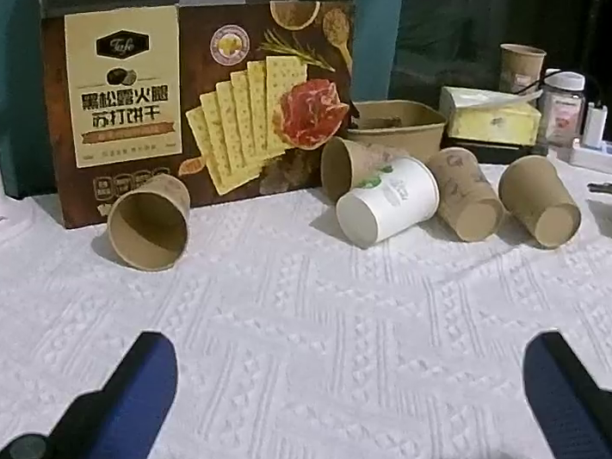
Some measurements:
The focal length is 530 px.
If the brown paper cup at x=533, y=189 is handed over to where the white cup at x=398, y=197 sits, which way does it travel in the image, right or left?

Left

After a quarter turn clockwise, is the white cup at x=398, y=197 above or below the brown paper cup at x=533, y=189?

Above

